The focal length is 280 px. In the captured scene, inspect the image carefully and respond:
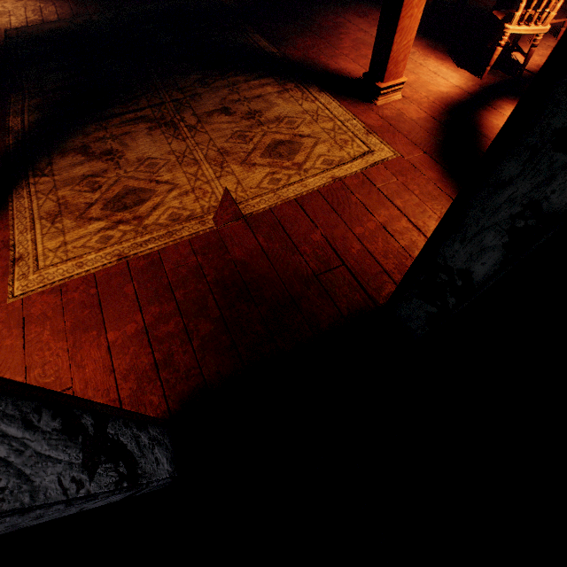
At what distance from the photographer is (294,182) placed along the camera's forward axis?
2.62 meters

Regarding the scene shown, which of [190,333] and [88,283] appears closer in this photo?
[190,333]

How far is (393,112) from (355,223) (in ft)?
5.93

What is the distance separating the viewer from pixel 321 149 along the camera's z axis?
287 centimetres

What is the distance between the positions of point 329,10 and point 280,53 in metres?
1.88

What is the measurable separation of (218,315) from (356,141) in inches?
90.2

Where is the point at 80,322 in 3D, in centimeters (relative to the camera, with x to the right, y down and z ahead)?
(-141, 27, 196)

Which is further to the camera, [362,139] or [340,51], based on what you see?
[340,51]

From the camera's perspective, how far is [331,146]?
2.89m

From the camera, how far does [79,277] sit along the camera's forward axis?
215 cm

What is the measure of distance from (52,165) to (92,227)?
103cm

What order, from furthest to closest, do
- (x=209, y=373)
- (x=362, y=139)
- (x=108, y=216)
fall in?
1. (x=362, y=139)
2. (x=108, y=216)
3. (x=209, y=373)

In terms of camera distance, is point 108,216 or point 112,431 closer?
point 112,431

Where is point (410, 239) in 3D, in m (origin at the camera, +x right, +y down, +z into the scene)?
(1.03, -0.35, 2.29)

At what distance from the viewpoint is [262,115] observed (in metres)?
3.18

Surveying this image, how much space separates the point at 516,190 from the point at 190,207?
224 centimetres

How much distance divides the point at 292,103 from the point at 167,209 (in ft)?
6.63

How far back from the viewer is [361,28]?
445cm

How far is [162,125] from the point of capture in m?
3.10

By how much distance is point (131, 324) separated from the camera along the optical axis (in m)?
1.95

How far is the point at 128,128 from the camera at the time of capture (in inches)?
121

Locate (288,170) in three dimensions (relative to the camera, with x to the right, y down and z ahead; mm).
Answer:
(47, -1080, 2711)

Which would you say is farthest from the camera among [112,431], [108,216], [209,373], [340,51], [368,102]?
[340,51]
